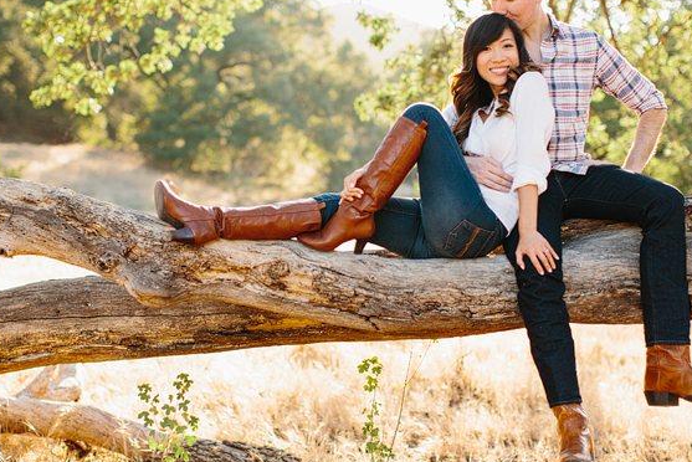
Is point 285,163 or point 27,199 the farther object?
point 285,163

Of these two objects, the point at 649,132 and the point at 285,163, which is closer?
the point at 649,132

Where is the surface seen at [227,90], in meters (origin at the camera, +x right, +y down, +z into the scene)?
(-5.60, -6.70, 29.05)

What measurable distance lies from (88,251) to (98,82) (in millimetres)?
4087

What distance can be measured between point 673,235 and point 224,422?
307 centimetres

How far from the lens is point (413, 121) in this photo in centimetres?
281

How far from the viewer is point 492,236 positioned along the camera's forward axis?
2813 mm

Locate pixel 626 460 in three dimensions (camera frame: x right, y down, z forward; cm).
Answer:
(177, 144, 393)

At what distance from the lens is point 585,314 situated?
2.80m

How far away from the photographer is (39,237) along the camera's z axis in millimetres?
2705

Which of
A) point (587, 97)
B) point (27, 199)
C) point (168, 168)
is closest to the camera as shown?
point (27, 199)

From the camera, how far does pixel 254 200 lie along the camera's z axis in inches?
1058

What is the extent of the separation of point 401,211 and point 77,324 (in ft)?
5.32

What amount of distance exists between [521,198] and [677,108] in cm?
1039

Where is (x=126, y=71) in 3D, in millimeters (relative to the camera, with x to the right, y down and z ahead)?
(-2362, -1719, 6588)

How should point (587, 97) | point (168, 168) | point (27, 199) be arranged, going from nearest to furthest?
1. point (27, 199)
2. point (587, 97)
3. point (168, 168)

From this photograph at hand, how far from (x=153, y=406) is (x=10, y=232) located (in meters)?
1.08

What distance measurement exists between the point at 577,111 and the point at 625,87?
1.38 feet

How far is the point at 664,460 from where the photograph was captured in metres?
3.95

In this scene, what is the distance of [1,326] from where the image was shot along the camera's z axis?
2.93m

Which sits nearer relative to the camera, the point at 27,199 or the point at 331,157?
the point at 27,199

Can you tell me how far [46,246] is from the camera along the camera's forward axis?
272 cm

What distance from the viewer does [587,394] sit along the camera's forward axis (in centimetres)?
488
